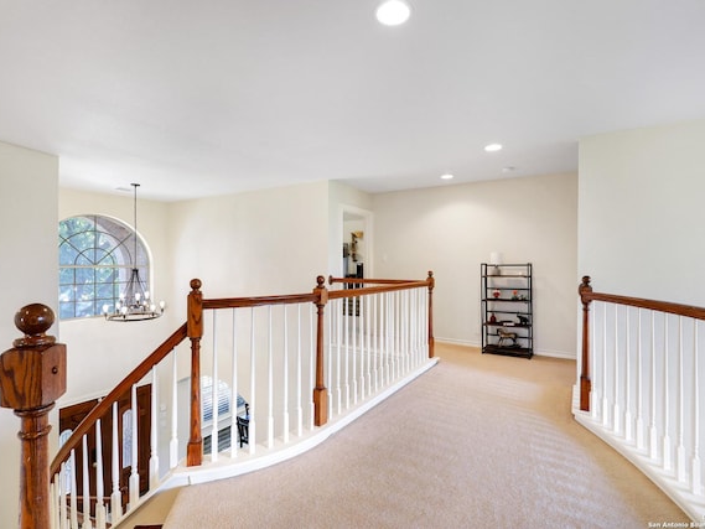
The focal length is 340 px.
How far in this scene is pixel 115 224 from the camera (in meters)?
6.08

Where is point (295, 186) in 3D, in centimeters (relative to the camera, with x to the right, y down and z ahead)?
(-85, -117, 515)

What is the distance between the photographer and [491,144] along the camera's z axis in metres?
3.46

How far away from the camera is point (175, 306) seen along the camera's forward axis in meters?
6.61

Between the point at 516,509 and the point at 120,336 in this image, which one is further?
the point at 120,336

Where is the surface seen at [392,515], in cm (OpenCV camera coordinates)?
(20, 128, 173)

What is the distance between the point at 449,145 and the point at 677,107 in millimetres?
1743

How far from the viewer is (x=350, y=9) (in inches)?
63.5

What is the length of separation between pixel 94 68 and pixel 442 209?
444cm

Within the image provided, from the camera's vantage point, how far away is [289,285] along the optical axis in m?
5.21

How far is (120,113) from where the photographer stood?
8.94 ft

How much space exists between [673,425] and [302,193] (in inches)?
185

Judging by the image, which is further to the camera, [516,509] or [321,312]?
[321,312]

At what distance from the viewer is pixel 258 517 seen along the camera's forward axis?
1.74m

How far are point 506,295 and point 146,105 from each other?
4739 mm

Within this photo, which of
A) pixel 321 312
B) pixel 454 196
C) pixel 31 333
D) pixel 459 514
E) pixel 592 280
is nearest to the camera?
pixel 31 333

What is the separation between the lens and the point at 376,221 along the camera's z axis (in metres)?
5.95

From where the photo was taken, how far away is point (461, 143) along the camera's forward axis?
341cm

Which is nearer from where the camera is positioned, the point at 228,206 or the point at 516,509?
the point at 516,509

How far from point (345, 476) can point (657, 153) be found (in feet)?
11.8

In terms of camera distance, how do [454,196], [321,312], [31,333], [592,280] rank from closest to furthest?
[31,333] < [321,312] < [592,280] < [454,196]

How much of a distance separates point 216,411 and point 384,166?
10.6ft

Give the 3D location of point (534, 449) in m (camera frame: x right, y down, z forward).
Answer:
(1.24, 1.25, 2.30)
